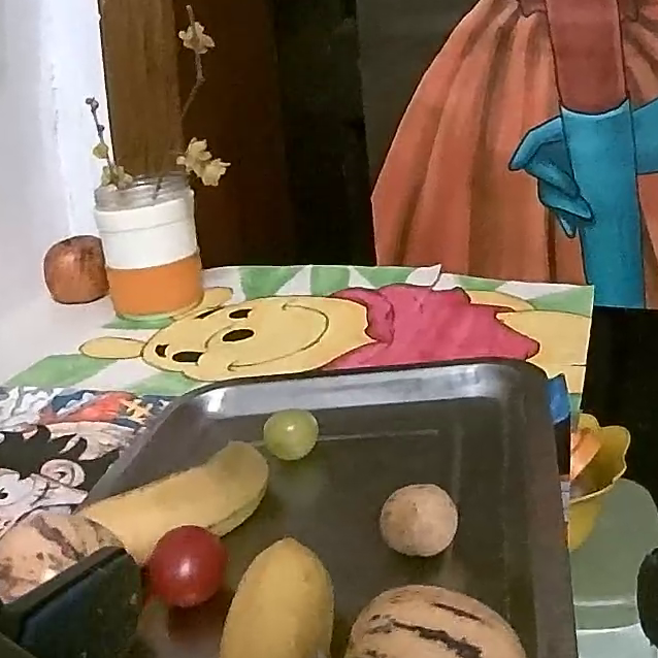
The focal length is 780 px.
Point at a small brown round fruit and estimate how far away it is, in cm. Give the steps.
Position in the image: (418, 522)
Opposite edges: (379, 521), (457, 521)
Size in the image = 457 - 379 = 78 px
Actual size ≈ 2.9 cm
Depth = focal length · actual size / size in the image = 780 · 2.9 / 78 = 29.0 cm
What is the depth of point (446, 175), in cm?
82.4
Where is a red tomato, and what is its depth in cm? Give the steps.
Position in the image: (187, 566)
Opposite edges: (184, 526), (190, 609)
Size in the image = √((190 - 184)² + (609 - 526)²) = 83 px
Actual size ≈ 3.0 cm
Depth = focal length · actual size / size in the image = 780 · 3.0 / 83 = 28.2 cm
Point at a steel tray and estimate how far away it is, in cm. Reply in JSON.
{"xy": [488, 471], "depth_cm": 33.3}
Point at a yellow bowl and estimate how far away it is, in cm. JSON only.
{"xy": [597, 471], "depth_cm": 68.1}
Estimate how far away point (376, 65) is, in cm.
79.5
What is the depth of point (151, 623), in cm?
26.1
